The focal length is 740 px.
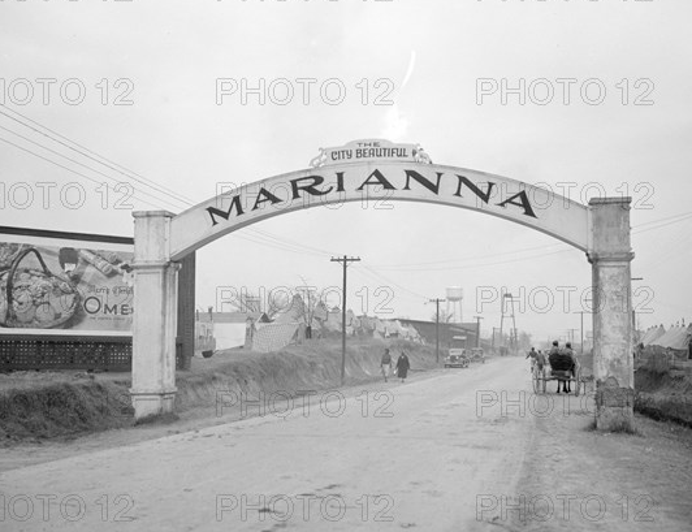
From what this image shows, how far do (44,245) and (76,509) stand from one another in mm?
13143

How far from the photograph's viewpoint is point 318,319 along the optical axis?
2444 inches

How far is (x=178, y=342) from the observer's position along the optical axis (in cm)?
2340

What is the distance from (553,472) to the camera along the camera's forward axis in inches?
421

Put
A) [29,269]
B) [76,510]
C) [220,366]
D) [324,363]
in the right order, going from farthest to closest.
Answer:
[324,363]
[220,366]
[29,269]
[76,510]

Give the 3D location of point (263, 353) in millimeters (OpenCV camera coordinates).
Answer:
(-4265, 4499, 38017)

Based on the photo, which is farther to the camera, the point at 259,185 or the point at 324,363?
the point at 324,363

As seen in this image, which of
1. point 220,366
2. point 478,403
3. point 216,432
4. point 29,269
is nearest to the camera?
point 216,432

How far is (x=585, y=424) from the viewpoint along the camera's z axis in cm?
1634

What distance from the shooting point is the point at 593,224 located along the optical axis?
598 inches

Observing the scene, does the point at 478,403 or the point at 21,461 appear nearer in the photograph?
the point at 21,461

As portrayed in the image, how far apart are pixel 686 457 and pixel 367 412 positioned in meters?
9.02

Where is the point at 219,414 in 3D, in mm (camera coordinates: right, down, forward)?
(-3285, 3840, 19056)

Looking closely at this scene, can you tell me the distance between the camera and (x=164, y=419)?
1684 cm

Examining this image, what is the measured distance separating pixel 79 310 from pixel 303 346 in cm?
2682

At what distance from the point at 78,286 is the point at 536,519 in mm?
15577

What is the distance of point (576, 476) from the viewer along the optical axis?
10.4 metres

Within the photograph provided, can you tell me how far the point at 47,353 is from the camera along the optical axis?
19.4m

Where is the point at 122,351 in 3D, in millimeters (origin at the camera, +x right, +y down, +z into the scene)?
(-6421, 2471, 21179)

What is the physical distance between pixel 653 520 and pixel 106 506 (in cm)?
591

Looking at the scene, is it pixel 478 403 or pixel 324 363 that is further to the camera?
pixel 324 363

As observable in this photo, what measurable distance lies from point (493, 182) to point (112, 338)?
1154 cm

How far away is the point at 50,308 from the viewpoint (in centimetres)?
1965
